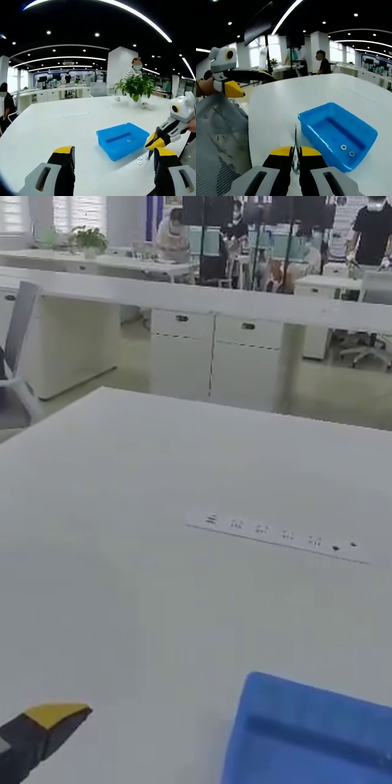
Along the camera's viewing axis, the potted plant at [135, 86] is 0.7 meters out.
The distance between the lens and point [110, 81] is 3.6 meters.
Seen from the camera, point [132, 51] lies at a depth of 3.0 meters.
